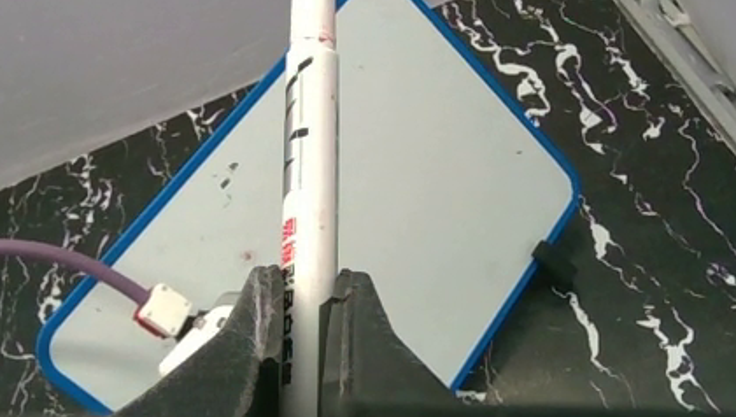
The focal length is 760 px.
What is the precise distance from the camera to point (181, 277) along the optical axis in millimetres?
393

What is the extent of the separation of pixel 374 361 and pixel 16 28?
65.8 centimetres

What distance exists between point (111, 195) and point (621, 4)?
0.482 meters

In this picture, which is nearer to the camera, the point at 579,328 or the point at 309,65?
the point at 309,65

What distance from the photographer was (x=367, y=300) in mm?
122

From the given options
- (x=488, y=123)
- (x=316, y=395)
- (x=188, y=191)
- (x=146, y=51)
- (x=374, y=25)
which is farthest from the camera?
(x=146, y=51)

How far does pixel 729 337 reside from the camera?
1.508 feet

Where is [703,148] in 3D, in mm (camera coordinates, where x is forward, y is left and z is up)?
(541, -238, 43)

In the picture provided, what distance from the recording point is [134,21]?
0.668 metres

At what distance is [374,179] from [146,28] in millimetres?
341

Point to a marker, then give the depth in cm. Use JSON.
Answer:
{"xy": [309, 121], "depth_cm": 13.6}

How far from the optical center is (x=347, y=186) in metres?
0.435

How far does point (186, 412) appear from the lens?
78mm

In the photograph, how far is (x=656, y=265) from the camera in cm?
50.0

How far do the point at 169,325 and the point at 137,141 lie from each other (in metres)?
0.437

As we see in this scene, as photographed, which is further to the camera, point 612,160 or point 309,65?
point 612,160

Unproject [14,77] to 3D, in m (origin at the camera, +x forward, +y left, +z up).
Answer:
(0.683, 0.322, 0.119)

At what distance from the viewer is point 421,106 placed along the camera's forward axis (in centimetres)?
46.1
